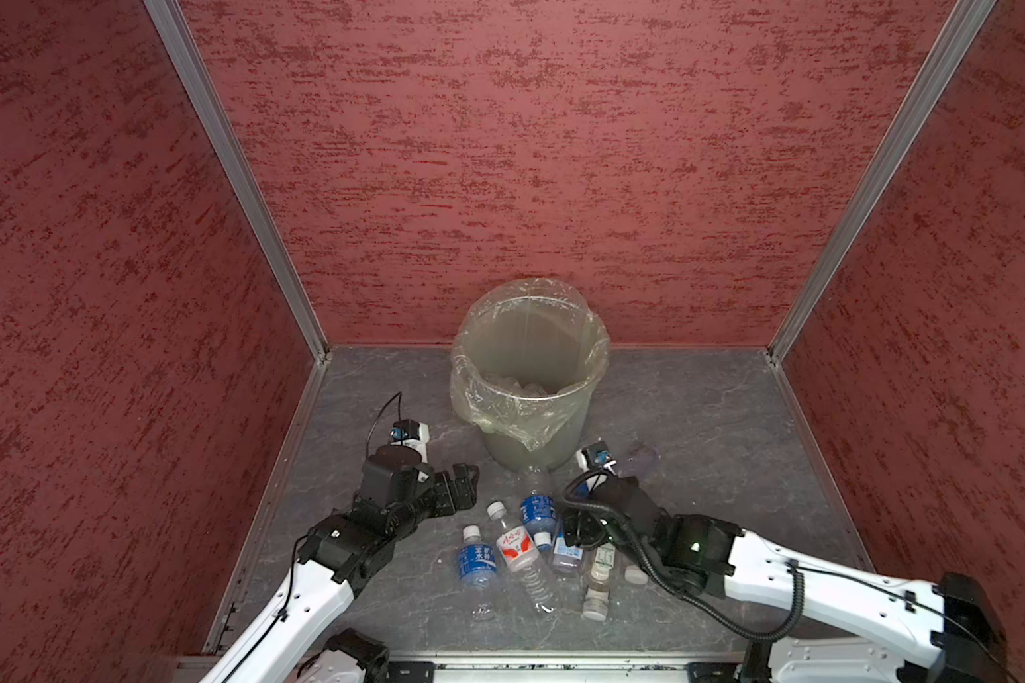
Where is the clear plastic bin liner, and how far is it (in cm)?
(526, 350), 102.4 cm
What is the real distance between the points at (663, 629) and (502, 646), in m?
0.28
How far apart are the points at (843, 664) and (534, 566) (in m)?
0.48
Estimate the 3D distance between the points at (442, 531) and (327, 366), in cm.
57.2
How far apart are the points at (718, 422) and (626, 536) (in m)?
0.63
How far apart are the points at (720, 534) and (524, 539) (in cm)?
39.9
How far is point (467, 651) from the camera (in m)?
0.80
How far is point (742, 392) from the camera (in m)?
1.16
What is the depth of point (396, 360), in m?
1.22
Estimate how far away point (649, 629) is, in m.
0.82
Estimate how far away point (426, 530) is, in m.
0.93
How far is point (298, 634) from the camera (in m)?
0.47
